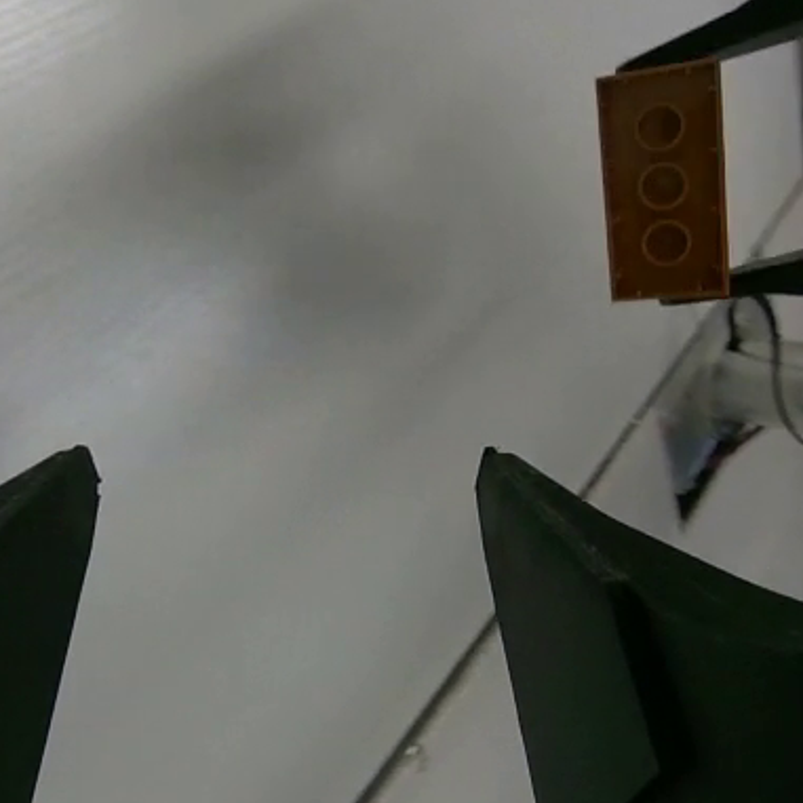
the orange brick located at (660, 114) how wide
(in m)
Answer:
About 0.032 metres, judging by the image.
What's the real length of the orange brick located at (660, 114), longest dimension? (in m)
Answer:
Looks like 0.063 metres.
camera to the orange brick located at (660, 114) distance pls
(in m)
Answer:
0.228 metres, roughly.
